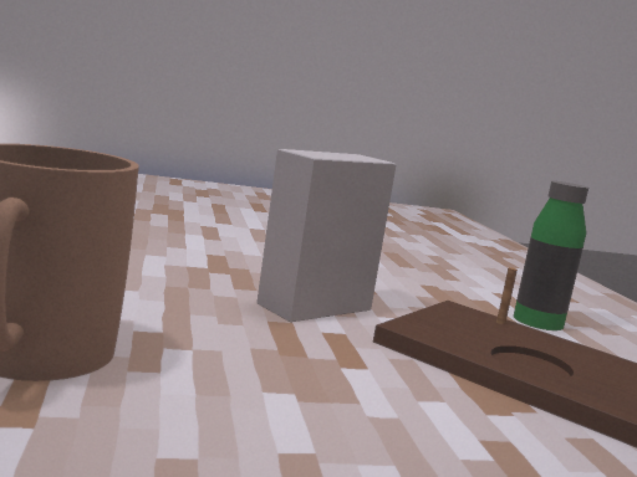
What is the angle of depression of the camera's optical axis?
about 12°

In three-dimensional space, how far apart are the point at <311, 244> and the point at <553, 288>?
about 21.5 cm

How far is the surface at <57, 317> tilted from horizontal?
about 87°

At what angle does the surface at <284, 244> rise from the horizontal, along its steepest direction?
about 90°

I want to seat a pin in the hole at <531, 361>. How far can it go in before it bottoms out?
about 0.5 cm

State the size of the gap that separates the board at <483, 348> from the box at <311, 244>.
about 4.0 cm

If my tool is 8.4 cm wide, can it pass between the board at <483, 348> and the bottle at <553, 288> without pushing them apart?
no

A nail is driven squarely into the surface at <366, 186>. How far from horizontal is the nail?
about 0°

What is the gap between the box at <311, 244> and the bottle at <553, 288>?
about 13.3 cm

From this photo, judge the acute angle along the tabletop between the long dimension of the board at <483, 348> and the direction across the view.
about 38°

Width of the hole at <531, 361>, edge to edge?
about 5.3 cm

